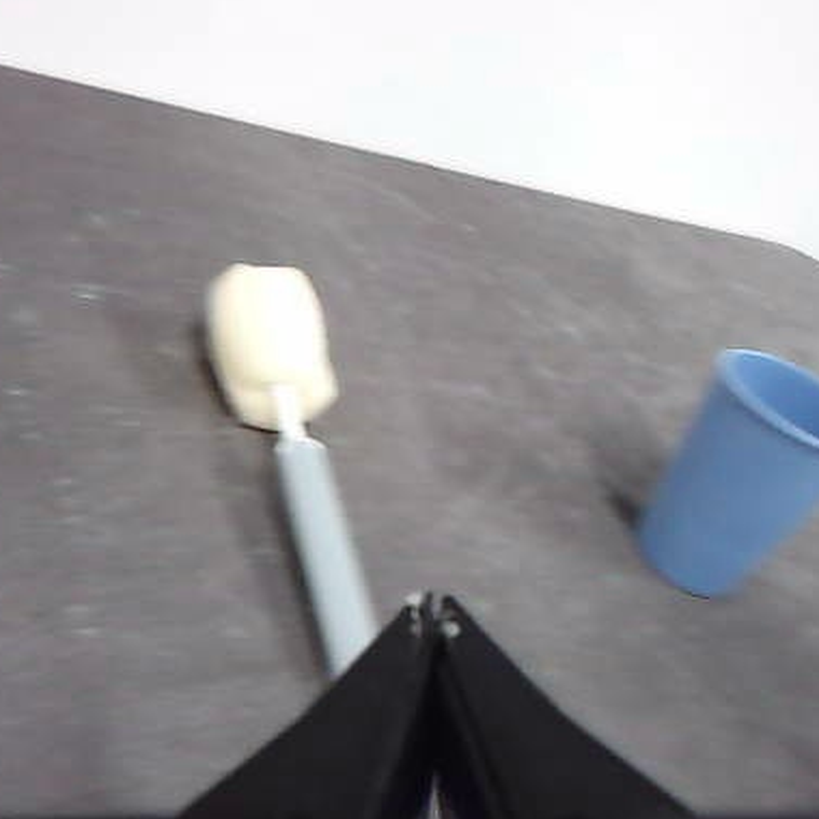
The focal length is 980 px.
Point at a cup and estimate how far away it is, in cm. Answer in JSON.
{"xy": [755, 470], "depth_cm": 45.3}
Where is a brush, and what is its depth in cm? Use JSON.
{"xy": [292, 455], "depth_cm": 41.8}
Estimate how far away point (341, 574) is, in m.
0.376
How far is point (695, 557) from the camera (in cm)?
49.0
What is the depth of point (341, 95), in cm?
83.8
